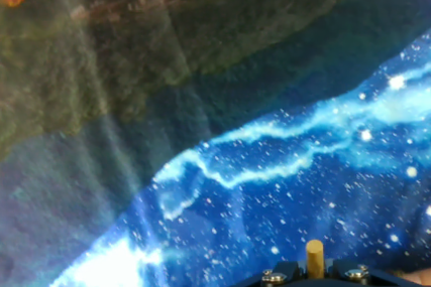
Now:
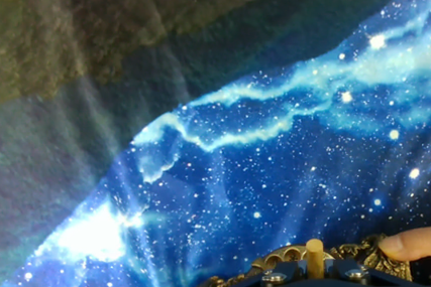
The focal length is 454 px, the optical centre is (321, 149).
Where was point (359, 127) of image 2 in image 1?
[378, 165]
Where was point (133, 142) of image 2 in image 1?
[155, 179]
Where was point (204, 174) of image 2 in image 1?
[223, 210]
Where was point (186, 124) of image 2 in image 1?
[207, 161]
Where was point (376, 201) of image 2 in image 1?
[394, 238]
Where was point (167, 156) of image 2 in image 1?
[187, 192]
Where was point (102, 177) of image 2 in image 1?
[122, 213]
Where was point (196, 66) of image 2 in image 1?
[219, 105]
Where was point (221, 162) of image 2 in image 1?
[241, 198]
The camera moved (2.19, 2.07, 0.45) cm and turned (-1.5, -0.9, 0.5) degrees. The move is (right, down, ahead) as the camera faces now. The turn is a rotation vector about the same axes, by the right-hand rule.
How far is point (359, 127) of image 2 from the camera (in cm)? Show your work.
In image 1: (378, 165)
Lens distortion: small
Without the rotation = (378, 165) rotated by (1.5, 0.9, -0.5) degrees = (385, 153)
Shift in x = 385 - 359 = 26 px
Pixels from centre = 385 - 321 = 64 px
Depth = (focal length × move right - pixels from centre × move ahead) / shift = (454 × 2.19 - 64 × 0.45) / 26 = (994.26 - 28.8) / 26 = 965.46 / 26 = 37.1 cm
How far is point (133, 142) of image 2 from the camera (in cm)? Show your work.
In image 1: (155, 179)
Lens distortion: small
Without the rotation = (155, 179) rotated by (1.5, 0.9, -0.5) degrees = (163, 168)
Shift in x = 163 - 133 = 30 px
Pixels from centre = 163 - 321 = -158 px
Depth = (focal length × move right - pixels from centre × move ahead) / shift = (454 × 2.19 - (-158) × 0.45) / 30 = (994.26 - (-71.1)) / 30 = 1065.36 / 30 = 35.5 cm
